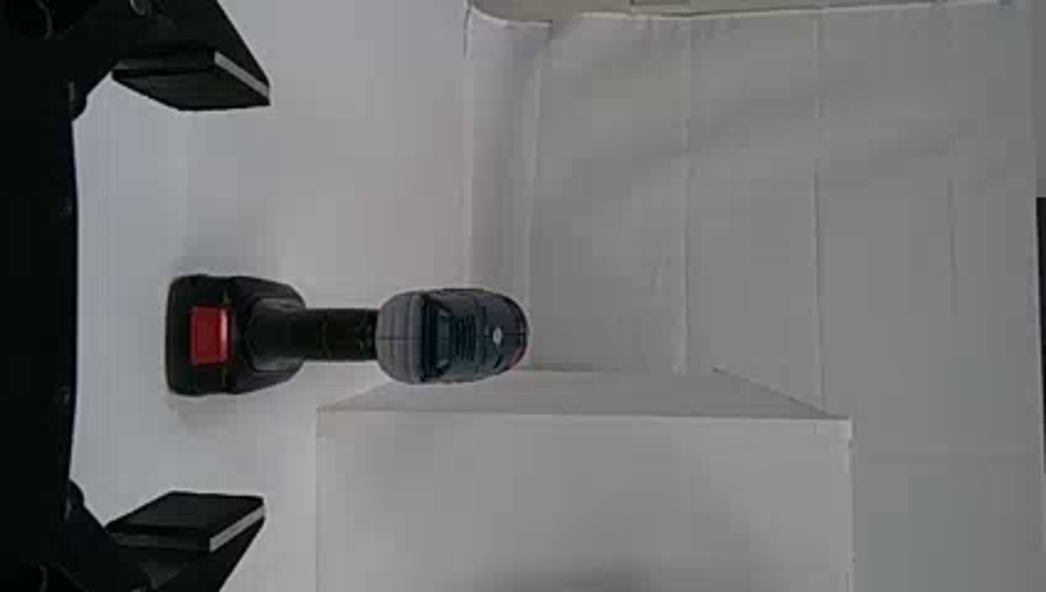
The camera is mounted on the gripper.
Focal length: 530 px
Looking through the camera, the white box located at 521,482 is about 405 mm away.
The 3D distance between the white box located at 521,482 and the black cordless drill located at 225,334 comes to 237 mm.
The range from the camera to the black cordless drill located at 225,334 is 266 mm.
